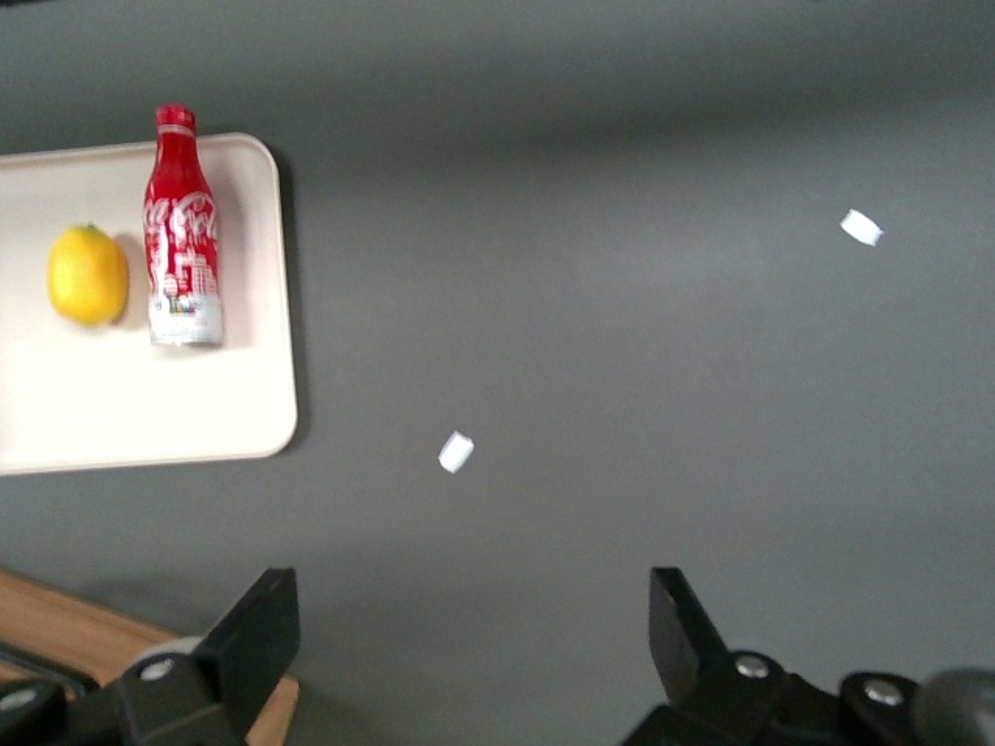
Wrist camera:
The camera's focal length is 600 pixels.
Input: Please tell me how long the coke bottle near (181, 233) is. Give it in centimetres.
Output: 19.0 centimetres
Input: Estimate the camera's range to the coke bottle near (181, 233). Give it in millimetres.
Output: 465 millimetres
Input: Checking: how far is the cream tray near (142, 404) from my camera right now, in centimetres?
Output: 50.8 centimetres
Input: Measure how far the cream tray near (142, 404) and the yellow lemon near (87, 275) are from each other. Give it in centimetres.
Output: 11.3 centimetres
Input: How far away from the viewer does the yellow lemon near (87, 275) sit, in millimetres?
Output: 472 millimetres
